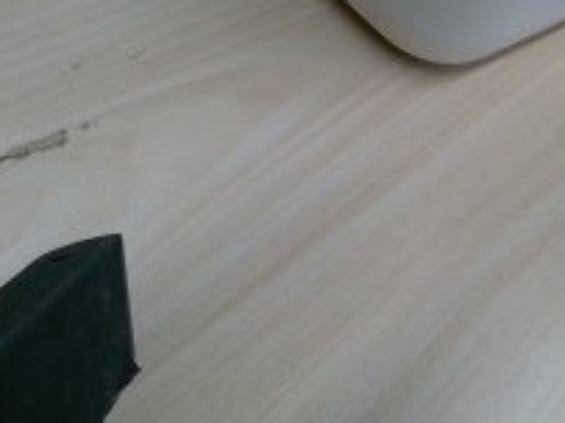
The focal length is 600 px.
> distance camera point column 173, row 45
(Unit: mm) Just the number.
214
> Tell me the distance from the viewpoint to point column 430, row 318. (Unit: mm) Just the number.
173
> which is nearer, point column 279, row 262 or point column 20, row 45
point column 279, row 262
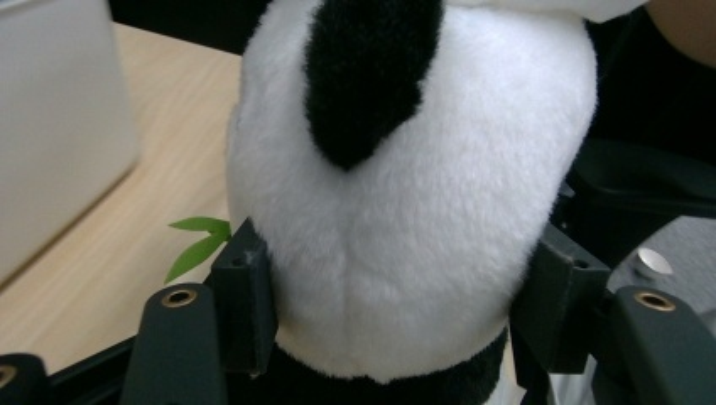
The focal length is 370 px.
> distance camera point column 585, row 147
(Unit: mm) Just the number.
385
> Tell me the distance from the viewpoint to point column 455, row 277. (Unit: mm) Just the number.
74
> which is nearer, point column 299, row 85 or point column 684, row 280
point column 299, row 85
